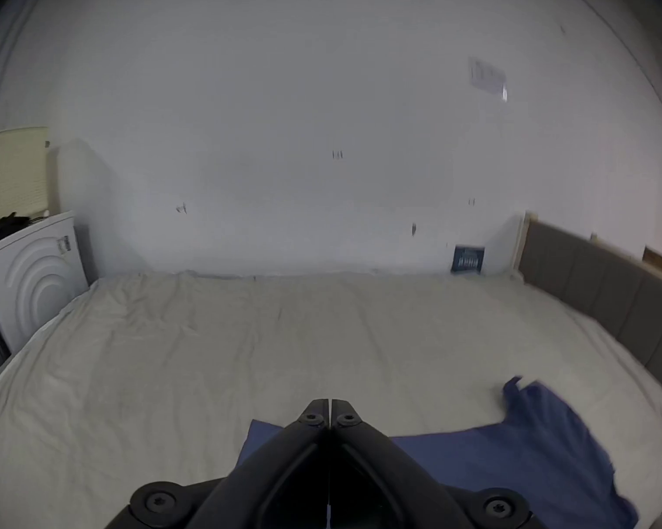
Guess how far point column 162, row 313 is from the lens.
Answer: 60.0 cm
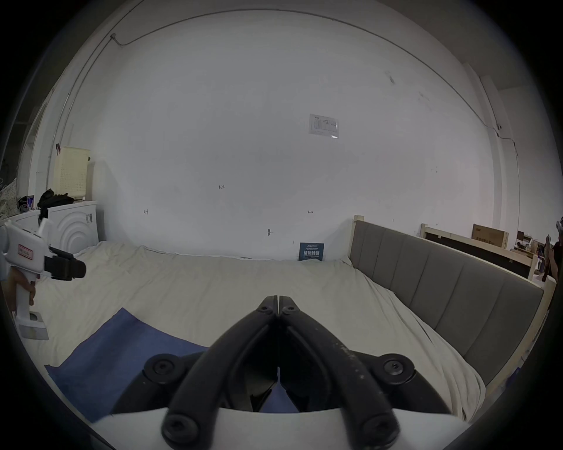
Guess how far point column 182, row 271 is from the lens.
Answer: 75.0 cm
